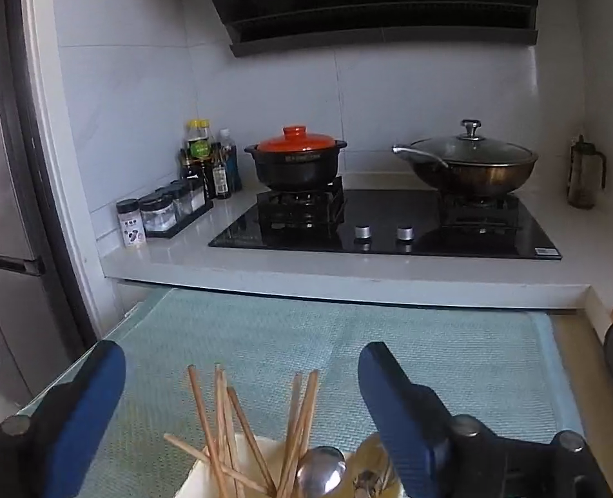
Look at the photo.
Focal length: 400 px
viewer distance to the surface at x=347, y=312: 67.8 centimetres.
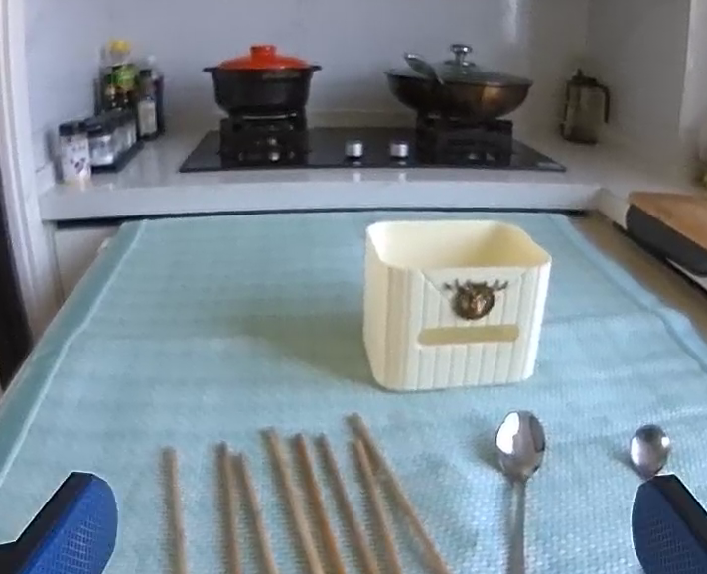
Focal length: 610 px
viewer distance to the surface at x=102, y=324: 66.6 centimetres.
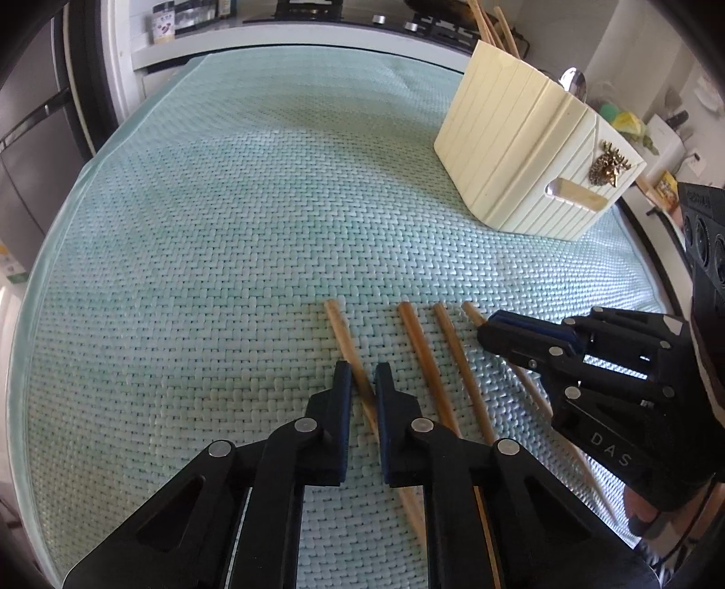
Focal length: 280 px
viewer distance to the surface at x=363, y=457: 10.9 centimetres.
